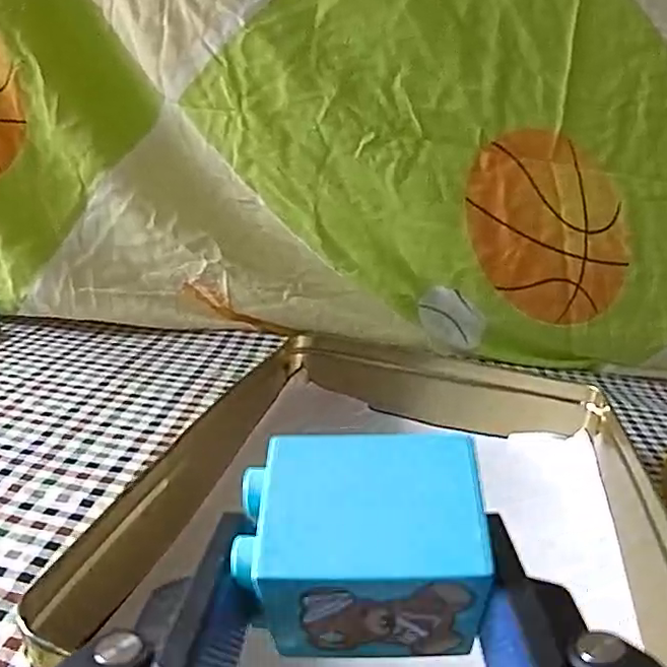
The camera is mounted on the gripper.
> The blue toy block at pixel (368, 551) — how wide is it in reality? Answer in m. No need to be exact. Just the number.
0.04
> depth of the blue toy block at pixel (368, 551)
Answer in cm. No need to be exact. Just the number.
9
